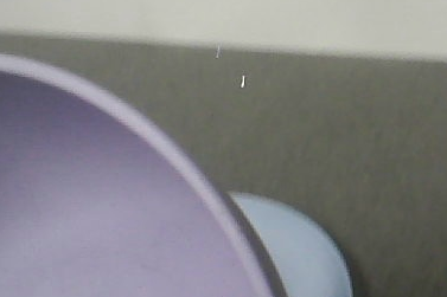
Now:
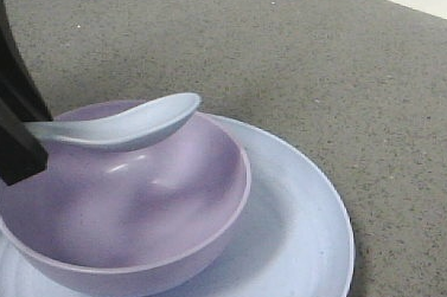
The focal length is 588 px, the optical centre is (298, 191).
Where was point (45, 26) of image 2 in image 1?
hidden
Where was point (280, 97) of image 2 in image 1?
[264, 162]
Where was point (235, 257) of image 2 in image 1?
out of view
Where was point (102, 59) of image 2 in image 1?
hidden
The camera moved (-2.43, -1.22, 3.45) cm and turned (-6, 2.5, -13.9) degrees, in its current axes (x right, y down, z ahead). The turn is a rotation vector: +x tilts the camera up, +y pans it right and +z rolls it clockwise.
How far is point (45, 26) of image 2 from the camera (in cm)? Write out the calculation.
Match in image 1: hidden, so can't triangulate
Depth by eye ≈ 53.0 cm
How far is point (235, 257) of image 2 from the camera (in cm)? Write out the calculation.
Match in image 1: out of view, so can't triangulate
Depth by eye ≈ 35.6 cm
